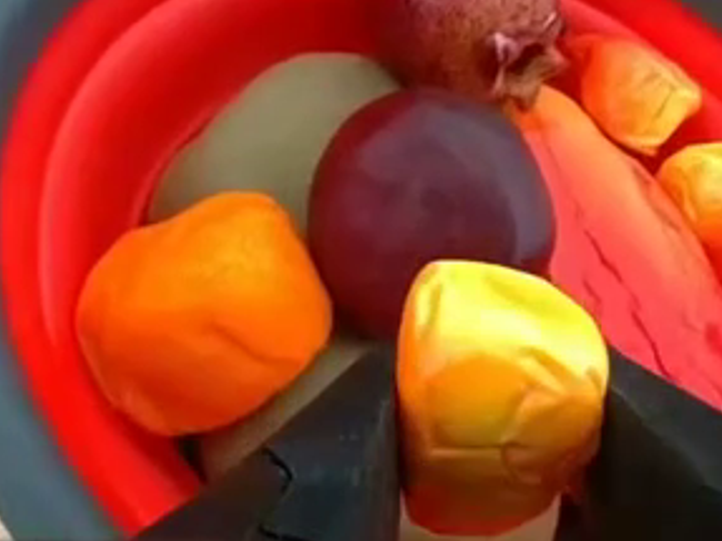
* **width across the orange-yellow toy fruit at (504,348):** 22 mm
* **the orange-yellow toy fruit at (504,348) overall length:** 31 mm
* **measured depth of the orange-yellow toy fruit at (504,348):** 89 mm
